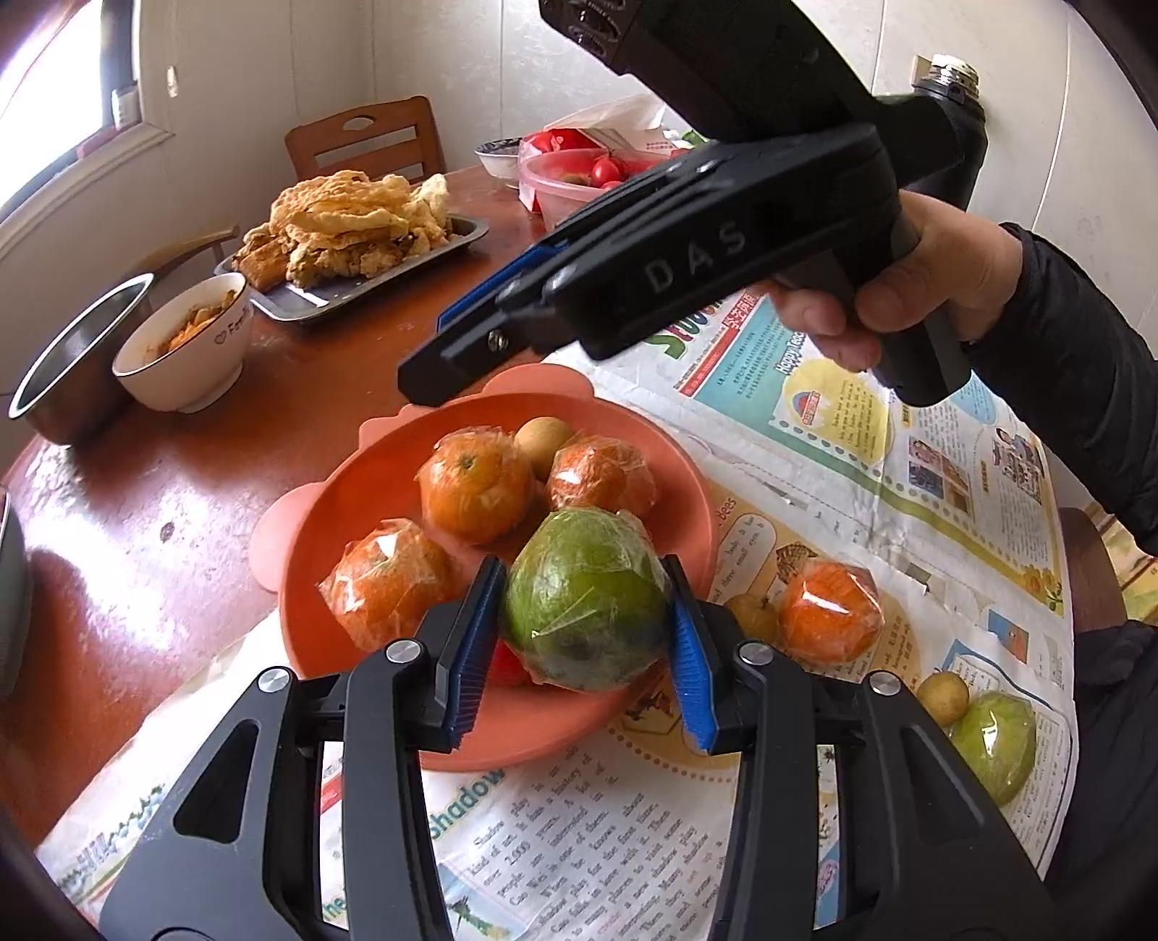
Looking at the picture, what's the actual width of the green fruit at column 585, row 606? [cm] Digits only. 3.7
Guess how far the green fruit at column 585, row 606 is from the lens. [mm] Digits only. 87
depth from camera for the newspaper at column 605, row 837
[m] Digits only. 0.099
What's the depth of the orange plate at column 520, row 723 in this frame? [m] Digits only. 0.114
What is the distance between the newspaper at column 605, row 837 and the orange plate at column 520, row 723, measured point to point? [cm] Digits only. 4.7
